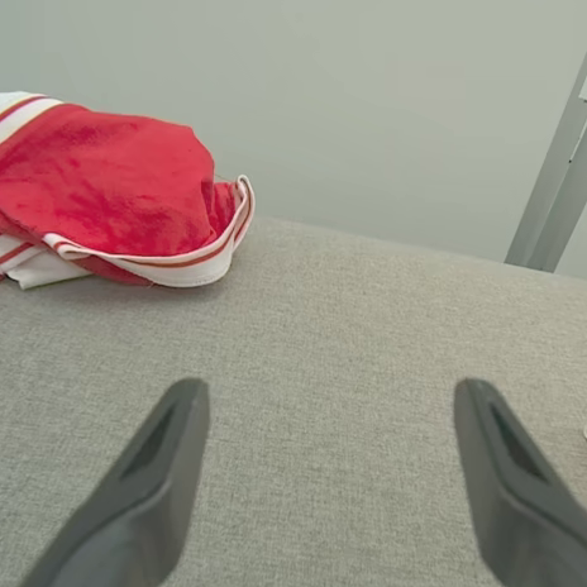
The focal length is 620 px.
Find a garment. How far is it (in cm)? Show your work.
Position in the image: (47, 192)
Edge pixels: (33, 285), (71, 104)
Span in the image = √((71 − 33)² + (285 − 104)²) = 185 px
Real span ≈ 10.2 cm
Distance from the camera = focal length × real span / span in the image = 620 × 10.2 / 185 = 34.2 cm
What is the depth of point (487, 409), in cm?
9.7
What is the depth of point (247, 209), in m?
0.39
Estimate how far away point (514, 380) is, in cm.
34.7
